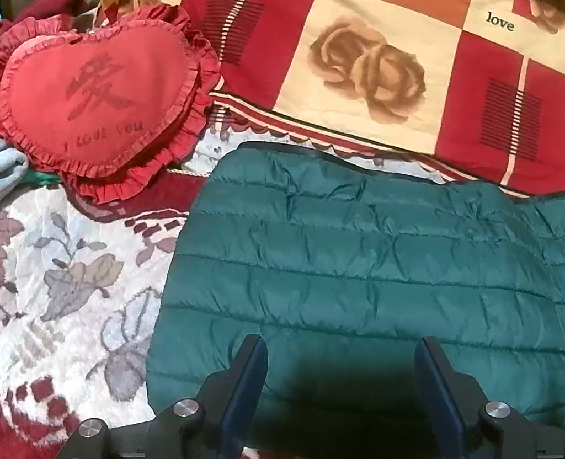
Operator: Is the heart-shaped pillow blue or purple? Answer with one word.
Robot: Red
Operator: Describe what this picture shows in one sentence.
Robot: Two dark gripper fingers reach in over a dark green quilted item lying on a flowered cover, with a heart-shaped pillow and a rose-patterned cloth behind it.
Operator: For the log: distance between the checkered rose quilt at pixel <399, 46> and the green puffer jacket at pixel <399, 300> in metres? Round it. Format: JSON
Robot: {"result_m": 0.49}
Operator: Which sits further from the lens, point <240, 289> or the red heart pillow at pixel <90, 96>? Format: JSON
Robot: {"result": "red heart pillow at pixel <90, 96>"}
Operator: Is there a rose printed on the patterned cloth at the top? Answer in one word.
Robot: Yes
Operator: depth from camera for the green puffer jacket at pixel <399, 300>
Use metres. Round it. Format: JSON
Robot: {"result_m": 0.20}
